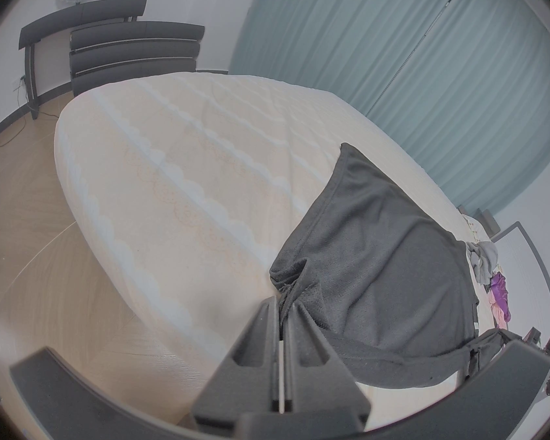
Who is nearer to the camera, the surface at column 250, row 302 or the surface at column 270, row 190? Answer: surface at column 250, row 302
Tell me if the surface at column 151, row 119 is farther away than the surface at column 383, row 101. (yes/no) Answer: no
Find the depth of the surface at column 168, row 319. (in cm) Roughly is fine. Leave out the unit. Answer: 9
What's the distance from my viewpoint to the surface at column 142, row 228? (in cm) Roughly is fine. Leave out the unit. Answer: 11
